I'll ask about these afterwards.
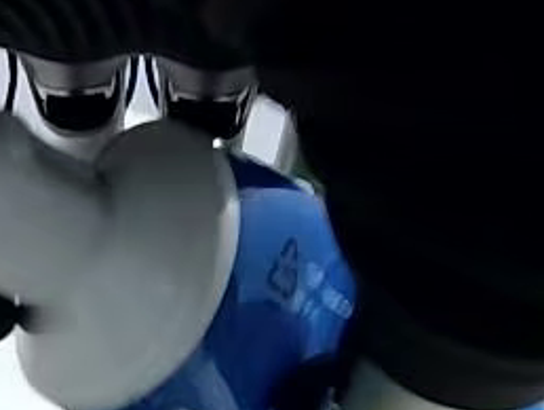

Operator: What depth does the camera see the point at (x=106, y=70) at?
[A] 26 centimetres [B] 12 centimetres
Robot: B
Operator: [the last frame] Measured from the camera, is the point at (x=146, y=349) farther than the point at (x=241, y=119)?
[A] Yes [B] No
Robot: B
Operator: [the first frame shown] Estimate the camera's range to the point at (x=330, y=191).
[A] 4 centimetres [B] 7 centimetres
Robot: B
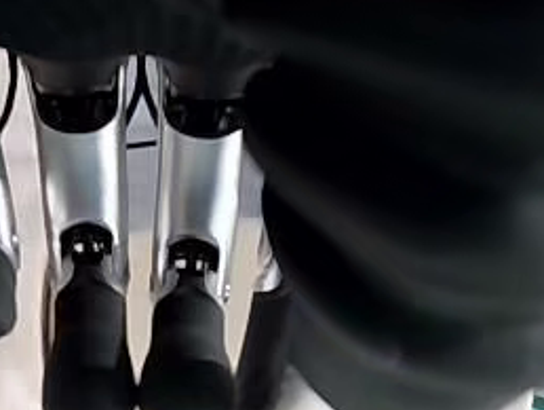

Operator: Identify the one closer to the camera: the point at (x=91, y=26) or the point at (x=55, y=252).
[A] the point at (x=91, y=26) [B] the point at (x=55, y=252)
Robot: A
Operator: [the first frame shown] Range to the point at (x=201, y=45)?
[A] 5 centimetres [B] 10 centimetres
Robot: B
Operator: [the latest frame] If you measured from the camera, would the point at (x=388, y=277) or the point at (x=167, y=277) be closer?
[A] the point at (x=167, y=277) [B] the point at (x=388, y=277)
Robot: B
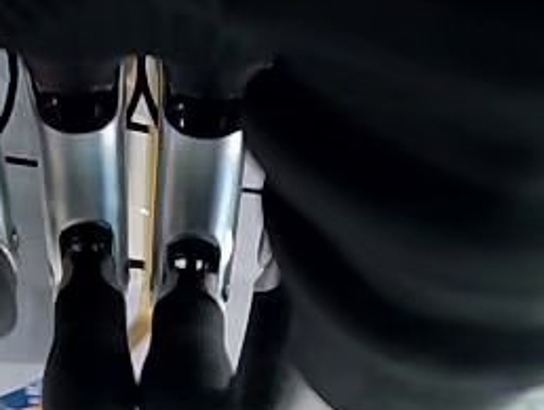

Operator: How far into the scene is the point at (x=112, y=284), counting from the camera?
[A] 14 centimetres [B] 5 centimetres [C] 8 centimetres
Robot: A
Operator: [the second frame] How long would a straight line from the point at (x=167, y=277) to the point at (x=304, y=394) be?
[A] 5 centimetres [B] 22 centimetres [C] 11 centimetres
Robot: A
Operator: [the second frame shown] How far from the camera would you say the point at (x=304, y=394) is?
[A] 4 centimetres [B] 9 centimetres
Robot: B
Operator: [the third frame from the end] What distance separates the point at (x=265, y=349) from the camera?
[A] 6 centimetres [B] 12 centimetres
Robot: B
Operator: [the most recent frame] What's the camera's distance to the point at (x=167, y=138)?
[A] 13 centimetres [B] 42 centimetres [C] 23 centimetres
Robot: A
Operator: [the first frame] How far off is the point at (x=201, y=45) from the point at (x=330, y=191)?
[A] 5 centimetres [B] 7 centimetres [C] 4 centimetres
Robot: C
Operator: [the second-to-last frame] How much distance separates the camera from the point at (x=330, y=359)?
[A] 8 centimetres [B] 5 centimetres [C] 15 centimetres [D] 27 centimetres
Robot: A
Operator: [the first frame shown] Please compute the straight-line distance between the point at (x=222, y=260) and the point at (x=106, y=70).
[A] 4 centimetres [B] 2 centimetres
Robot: A
